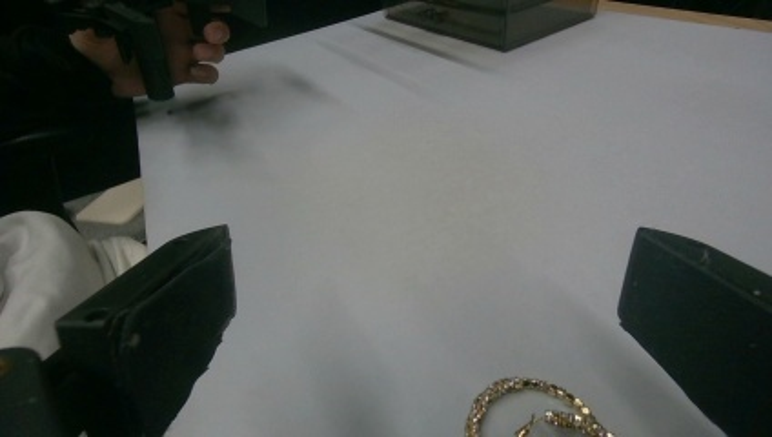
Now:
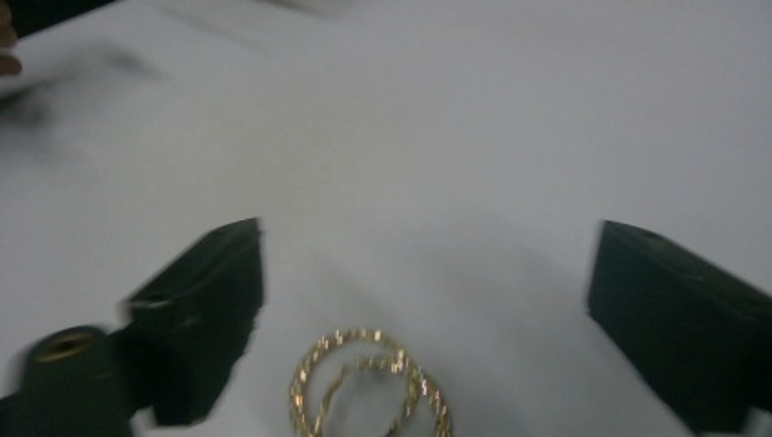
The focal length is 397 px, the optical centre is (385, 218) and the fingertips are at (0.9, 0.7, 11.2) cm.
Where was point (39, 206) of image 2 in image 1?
[220, 195]
